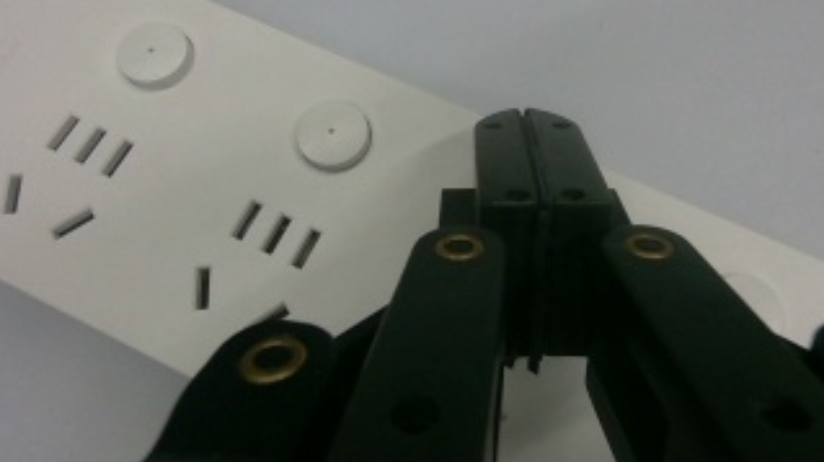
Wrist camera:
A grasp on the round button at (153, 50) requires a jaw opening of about 15 mm.
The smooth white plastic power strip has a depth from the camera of 110 mm.
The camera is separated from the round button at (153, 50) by 117 mm.
